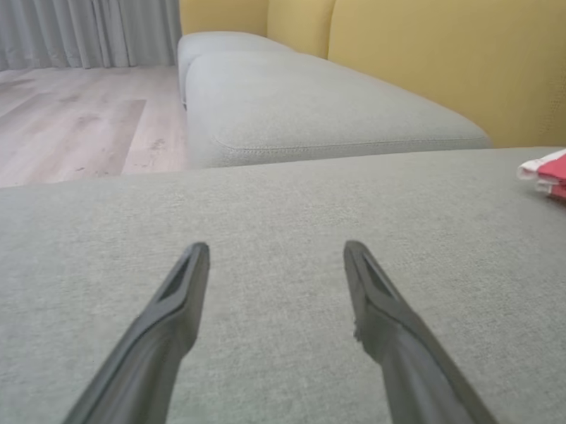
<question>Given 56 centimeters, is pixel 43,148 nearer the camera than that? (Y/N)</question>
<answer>N</answer>
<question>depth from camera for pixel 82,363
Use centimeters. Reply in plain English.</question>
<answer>The distance from the camera to pixel 82,363 is 14.9 centimeters.</answer>
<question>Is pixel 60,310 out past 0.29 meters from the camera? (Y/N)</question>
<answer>N</answer>
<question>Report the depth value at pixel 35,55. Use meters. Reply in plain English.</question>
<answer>The distance from the camera to pixel 35,55 is 2.953 meters.</answer>
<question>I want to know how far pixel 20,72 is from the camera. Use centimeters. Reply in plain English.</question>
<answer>Relative to the camera, pixel 20,72 sits at a depth of 280.0 centimeters.</answer>
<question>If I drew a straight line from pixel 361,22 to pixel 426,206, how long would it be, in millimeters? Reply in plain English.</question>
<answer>The 3D distance between pixel 361,22 and pixel 426,206 comes to 1170 millimeters.</answer>
